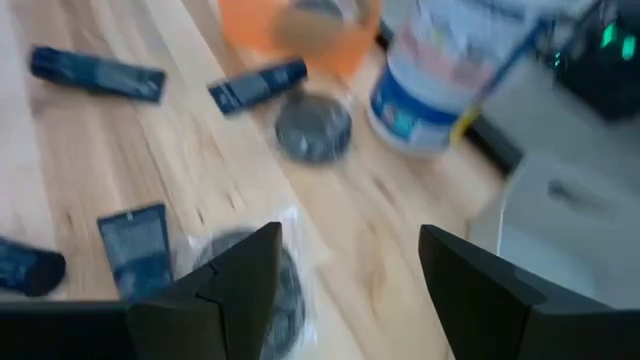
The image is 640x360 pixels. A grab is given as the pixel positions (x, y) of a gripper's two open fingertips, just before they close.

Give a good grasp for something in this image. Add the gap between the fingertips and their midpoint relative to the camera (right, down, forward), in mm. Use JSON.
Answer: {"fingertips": [[100, 265], [178, 234]], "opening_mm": 52, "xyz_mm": [-127, 48, 230]}

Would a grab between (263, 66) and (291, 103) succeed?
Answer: Yes

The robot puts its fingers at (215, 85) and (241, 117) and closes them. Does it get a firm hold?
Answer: No

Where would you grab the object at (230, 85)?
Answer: [[237, 70], [291, 103]]

